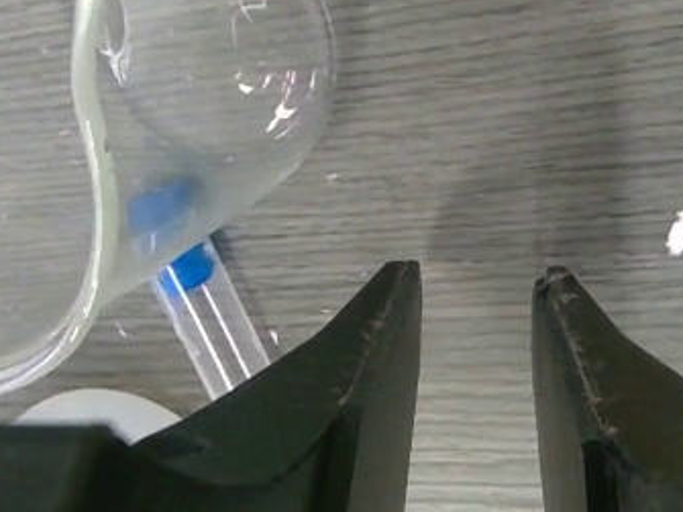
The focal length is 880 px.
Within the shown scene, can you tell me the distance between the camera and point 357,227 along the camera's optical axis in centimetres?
16.1

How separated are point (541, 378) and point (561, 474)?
3.8 cm

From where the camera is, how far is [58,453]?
0.123 feet

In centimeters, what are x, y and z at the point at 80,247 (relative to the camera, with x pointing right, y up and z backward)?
(-5.1, 0.2, -18.7)

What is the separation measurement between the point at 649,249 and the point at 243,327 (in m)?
0.080

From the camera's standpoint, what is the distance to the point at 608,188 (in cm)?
14.0

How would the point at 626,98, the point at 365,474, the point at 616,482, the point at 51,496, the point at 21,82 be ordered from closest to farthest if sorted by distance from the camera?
1. the point at 51,496
2. the point at 616,482
3. the point at 365,474
4. the point at 626,98
5. the point at 21,82

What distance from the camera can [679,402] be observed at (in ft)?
0.277

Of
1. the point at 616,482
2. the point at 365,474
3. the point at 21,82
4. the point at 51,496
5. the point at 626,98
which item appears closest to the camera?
the point at 51,496

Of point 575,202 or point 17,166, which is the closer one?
point 575,202

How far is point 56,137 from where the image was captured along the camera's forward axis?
17.9 centimetres

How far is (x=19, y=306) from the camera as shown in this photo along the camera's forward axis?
20.0 centimetres

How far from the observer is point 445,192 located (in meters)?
0.152

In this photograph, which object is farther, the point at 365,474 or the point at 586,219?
the point at 586,219

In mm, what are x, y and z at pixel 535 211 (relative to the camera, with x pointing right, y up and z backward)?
(33, 8, -147)

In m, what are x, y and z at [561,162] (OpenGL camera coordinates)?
(0.036, 0.015, -0.142)

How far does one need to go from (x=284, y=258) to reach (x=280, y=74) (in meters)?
0.035

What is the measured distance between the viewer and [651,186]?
137mm

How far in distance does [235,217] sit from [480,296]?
48 millimetres

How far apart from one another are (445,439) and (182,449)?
0.334 feet

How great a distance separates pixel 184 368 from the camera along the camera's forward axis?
0.622 ft

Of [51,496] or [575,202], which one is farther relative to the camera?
[575,202]
